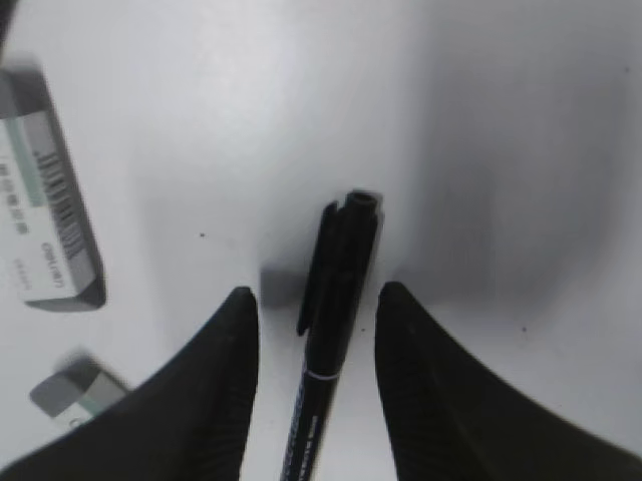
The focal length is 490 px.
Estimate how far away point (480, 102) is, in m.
0.104
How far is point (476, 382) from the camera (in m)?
0.078
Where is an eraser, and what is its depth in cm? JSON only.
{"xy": [45, 190], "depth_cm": 10.5}
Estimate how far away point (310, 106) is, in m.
0.106
